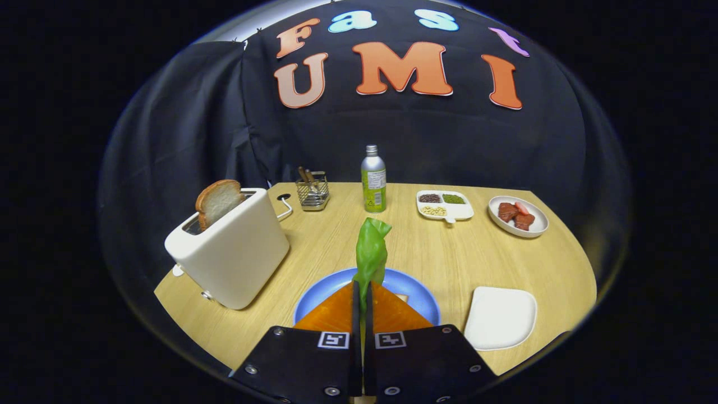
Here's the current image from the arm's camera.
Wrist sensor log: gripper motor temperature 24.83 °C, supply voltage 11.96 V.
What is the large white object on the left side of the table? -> It is a toaster with a slice of bread sticking out of the top.
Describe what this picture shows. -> A gripper holds a green leafy item above a blue plate on a wooden table set with a toaster, a bottle and dishes of food, with colourful letters on a dark curtain behind.
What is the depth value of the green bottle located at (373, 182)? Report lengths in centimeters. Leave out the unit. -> 45.8
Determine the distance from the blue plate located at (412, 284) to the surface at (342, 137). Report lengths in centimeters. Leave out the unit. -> 68.2
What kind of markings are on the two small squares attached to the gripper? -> They have black and white blocky patterns, like printed fiducial tags.
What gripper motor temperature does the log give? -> The gripper motor temperature is 24.83 °C.
